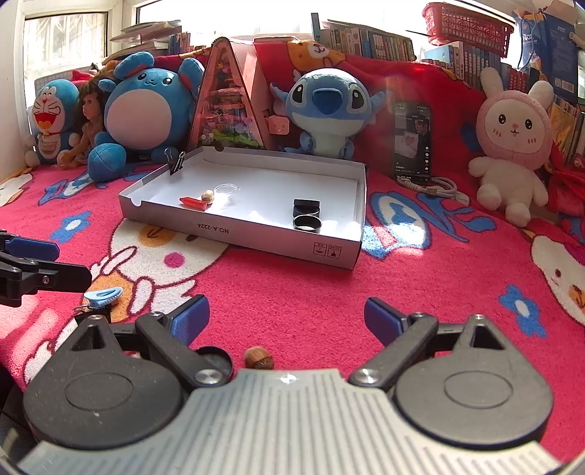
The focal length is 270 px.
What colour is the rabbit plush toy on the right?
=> Pale pink and cream
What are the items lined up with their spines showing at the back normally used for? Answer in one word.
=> Reading
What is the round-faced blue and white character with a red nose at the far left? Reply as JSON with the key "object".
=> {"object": "Doraemon plush toy"}
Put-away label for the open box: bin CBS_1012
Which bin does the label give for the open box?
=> Bin CBS_1012
How do the white cardboard tray at (256, 233) and the brown acorn at (259, 357) compare, which is closer to the camera?
=> The brown acorn is nearer.
